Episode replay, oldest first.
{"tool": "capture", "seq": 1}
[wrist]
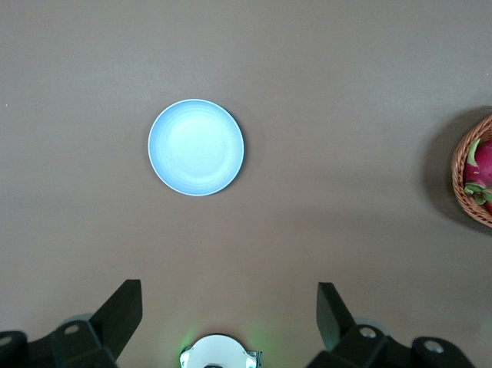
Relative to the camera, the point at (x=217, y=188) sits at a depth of 63.1 cm.
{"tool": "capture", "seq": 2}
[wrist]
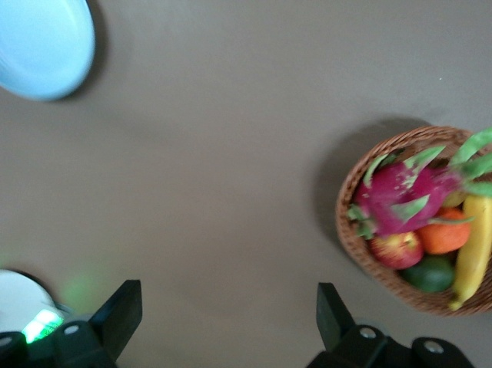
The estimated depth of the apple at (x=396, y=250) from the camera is 43.5 cm.
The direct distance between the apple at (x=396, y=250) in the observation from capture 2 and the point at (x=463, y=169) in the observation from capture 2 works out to 14.4 cm.
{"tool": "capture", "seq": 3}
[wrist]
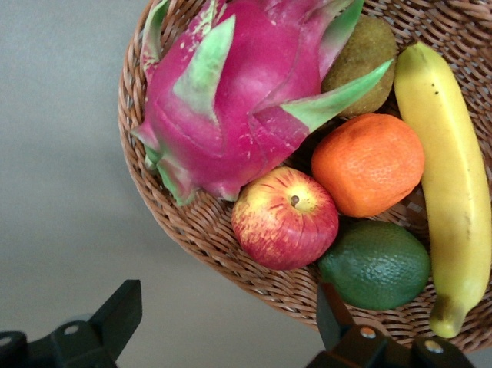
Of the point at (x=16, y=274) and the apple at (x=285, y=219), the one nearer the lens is the apple at (x=285, y=219).
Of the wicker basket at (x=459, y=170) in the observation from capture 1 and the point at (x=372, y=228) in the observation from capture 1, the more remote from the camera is the point at (x=372, y=228) in the observation from capture 1.
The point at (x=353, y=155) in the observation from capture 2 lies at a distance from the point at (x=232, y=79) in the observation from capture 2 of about 22.5 cm.
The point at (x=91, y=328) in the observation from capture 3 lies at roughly 10.9 cm from the camera.
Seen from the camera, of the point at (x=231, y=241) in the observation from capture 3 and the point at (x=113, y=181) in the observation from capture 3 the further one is the point at (x=113, y=181) in the observation from capture 3.
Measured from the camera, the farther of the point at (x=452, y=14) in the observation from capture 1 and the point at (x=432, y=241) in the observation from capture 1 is the point at (x=432, y=241) in the observation from capture 1.
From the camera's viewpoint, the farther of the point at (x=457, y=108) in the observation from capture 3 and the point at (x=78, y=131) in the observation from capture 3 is the point at (x=78, y=131) in the observation from capture 3.
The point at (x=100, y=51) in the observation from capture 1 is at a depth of 60.3 cm.
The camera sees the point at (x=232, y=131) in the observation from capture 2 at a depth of 47.5 cm.
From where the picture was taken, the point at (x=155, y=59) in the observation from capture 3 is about 18.0 cm away.
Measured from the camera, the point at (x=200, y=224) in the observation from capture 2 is 53.2 cm away.
